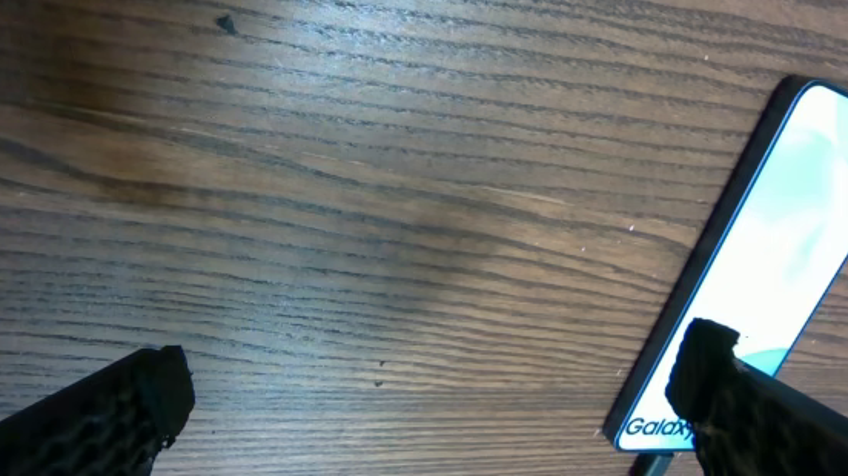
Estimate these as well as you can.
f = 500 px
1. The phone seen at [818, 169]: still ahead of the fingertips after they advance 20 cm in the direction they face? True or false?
False.
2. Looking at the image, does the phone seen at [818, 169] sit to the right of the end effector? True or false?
True.
